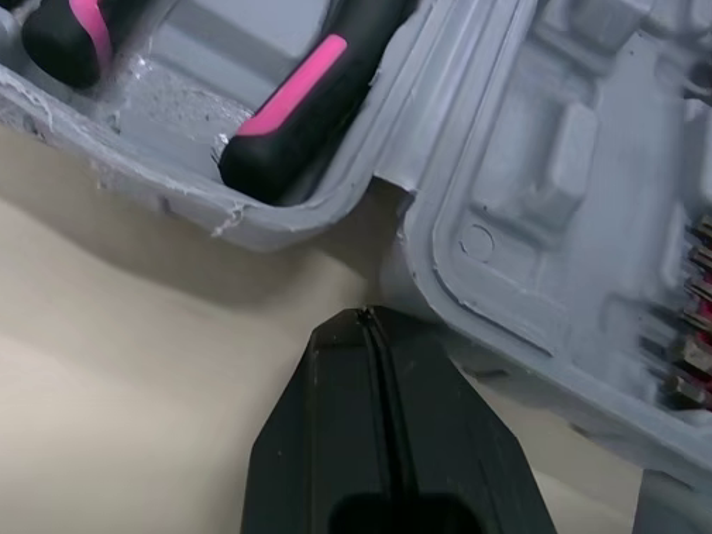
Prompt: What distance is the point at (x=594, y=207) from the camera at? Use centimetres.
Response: The range from the camera to the point at (x=594, y=207) is 11.4 centimetres.

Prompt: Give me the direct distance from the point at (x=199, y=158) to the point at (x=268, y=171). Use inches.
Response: Between the point at (x=199, y=158) and the point at (x=268, y=171), the distance is 0.5 inches.

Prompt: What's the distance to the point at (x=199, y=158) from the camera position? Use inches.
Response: From where the picture was taken, the point at (x=199, y=158) is about 3.6 inches away.

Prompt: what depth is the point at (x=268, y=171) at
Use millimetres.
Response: The point at (x=268, y=171) has a depth from the camera of 90 millimetres.

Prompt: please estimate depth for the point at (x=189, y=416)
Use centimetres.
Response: In this image, the depth of the point at (x=189, y=416) is roughly 8.5 centimetres.

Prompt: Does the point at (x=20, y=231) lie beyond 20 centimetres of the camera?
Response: No

